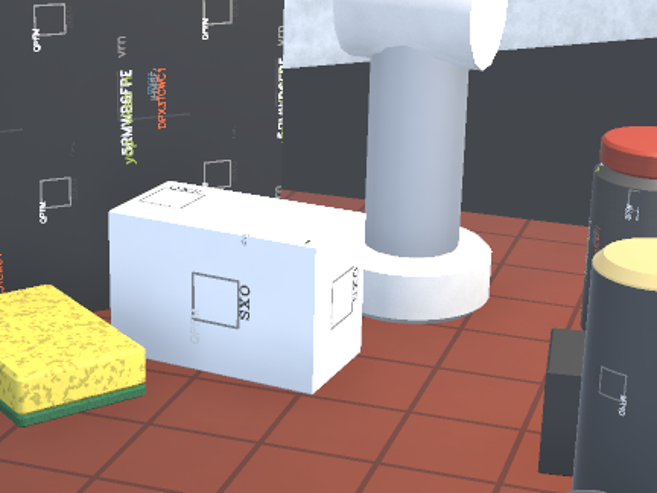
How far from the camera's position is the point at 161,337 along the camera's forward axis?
2.624 ft

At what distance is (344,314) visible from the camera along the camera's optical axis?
793 millimetres

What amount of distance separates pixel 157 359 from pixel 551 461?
0.23 m

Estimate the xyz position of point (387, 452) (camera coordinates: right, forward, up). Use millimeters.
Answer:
(28, 712, -99)

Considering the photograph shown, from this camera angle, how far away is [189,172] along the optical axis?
87.1 centimetres

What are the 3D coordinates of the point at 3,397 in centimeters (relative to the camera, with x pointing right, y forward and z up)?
(-16.0, 73.5, -7.5)

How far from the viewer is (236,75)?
86.5cm

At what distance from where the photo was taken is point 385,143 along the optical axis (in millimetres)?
855

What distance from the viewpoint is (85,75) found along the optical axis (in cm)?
82.3

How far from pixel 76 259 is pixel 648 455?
390 millimetres

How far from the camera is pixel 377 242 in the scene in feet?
2.88

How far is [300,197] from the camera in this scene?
1093mm

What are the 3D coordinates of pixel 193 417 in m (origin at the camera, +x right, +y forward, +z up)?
(-0.067, 0.743, -0.085)

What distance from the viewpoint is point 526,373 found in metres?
0.80

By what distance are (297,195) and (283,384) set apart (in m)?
0.34

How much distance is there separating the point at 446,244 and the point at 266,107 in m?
0.13
